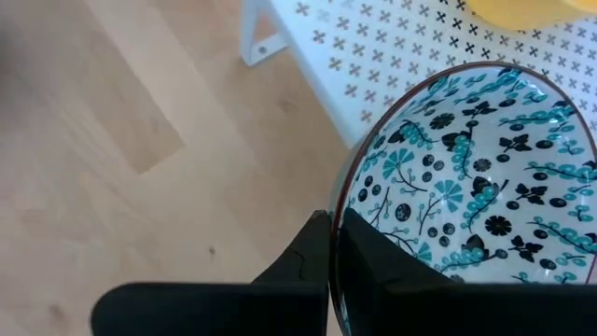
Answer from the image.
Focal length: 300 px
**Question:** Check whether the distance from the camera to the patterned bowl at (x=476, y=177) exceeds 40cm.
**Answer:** no

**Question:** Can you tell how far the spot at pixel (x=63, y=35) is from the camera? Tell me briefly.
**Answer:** Depth: 24.7cm.

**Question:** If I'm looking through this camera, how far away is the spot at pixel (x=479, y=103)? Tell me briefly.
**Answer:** It's 12.8cm away.

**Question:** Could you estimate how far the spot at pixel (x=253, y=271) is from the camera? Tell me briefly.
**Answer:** I'd say 28.4cm.

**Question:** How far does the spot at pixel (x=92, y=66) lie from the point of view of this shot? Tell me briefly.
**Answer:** The spot at pixel (x=92, y=66) sits about 25.2cm away.

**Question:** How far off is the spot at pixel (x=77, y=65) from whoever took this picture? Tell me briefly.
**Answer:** 24.9cm.

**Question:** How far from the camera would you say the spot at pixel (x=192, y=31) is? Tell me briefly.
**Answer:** Close to 27.1cm.

